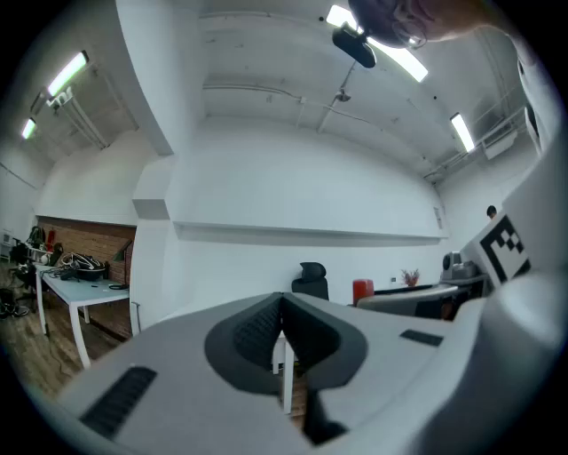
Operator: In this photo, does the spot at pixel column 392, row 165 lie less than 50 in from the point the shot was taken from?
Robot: No
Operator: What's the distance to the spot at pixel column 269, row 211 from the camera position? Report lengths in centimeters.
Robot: Approx. 124.6 cm
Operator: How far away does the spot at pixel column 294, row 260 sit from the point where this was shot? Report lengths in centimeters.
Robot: Approx. 133.6 cm
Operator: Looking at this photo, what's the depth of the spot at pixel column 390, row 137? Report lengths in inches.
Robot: Approx. 66.2 in
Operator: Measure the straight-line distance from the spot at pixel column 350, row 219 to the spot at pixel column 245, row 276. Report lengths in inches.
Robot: Approx. 49.9 in
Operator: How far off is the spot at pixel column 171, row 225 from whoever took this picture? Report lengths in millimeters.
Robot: Approx. 1031 mm
